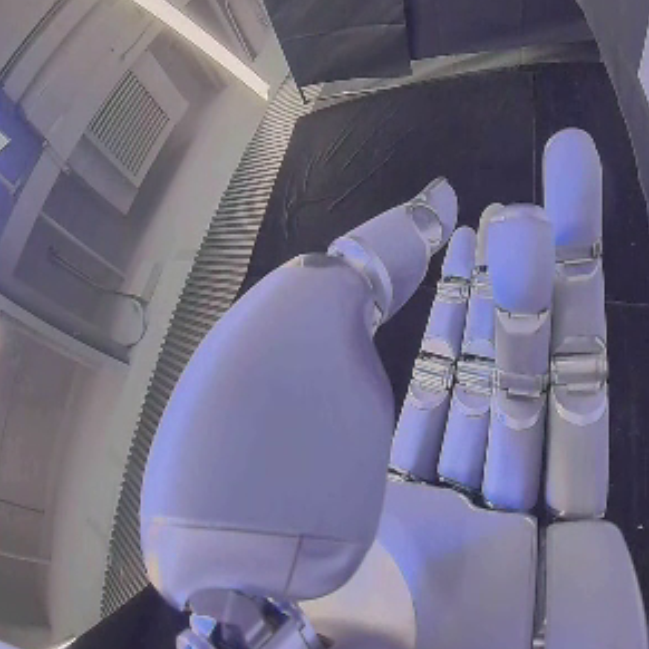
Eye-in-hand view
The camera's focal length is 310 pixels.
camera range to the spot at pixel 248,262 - 1.235 meters
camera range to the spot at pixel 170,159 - 1.876 meters
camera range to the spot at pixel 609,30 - 0.229 meters
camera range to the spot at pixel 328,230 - 1.066 meters
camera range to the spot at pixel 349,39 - 1.119 meters
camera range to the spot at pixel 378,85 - 1.242 meters
